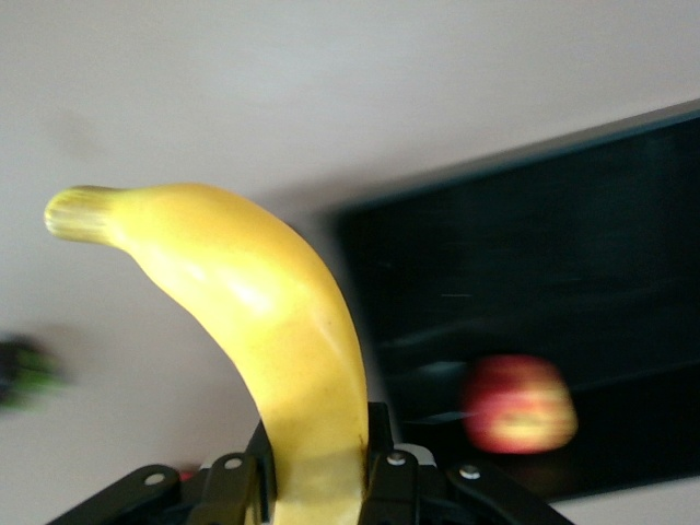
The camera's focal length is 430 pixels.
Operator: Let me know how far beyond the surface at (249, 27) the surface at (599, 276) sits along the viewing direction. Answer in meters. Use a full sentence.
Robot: The surface at (599, 276) sits deeper in the scene than the surface at (249, 27), by 0.060 m.
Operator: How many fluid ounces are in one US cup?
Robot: 8 fluid ounces
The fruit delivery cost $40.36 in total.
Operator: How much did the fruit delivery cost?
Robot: $40.36
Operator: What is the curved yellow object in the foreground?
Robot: A banana
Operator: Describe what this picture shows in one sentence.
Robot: A black gripper holds a yellow banana above a pale surface, with a red and yellow apple on a dark, flat rectangular object behind it.
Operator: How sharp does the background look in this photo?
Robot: Blurry
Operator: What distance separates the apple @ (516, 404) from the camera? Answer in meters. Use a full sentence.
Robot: The apple @ (516, 404) has a depth from the camera of 0.315 m.
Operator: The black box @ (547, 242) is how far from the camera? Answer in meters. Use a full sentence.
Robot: The camera depth at the black box @ (547, 242) is 0.334 m.
